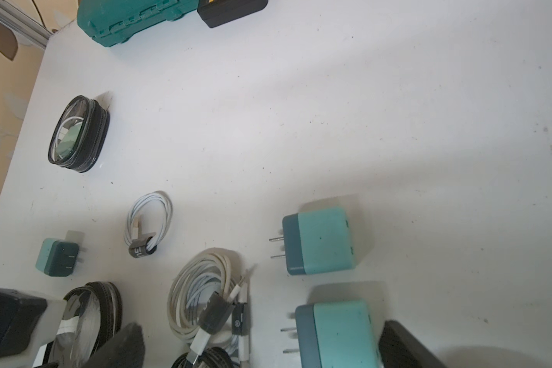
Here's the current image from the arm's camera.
Operator: Suppose the picture is reflected across a vertical line. Would the teal adapter at column 336, row 341 then sit to the left or right of the smaller coil at column 148, row 221?
Robot: left
Operator: Measuring in pixels up from the bottom edge of the photo, is the teal adapter at column 336, row 341 at a greater height than the smaller coil at column 148, row 221?
Robot: no
Operator: If someone pokes the left side of the smaller coil at column 148, row 221 from the camera's perspective, does it slide farther or closer with respect to the teal adapter at column 336, row 341?
Robot: closer
Operator: Starting a slow downward pan at the top of the picture, which would a viewer see before the other: the smaller coil at column 148, row 221 or the teal adapter at column 336, row 341?
Robot: the smaller coil
